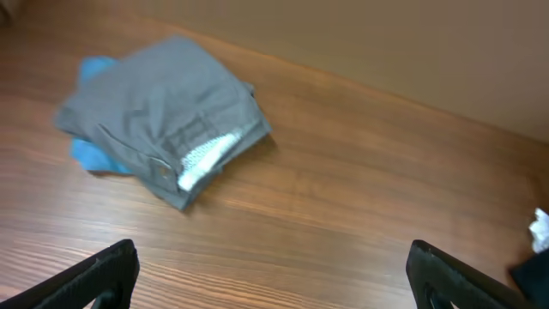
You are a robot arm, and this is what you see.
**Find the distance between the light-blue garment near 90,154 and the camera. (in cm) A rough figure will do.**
44 cm

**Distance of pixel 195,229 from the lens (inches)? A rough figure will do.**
18 in

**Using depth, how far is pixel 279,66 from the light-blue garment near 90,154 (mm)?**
432 mm

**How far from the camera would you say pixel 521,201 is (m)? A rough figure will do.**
0.67 m

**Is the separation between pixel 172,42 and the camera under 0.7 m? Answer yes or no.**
yes

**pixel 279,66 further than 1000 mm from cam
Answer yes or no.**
no

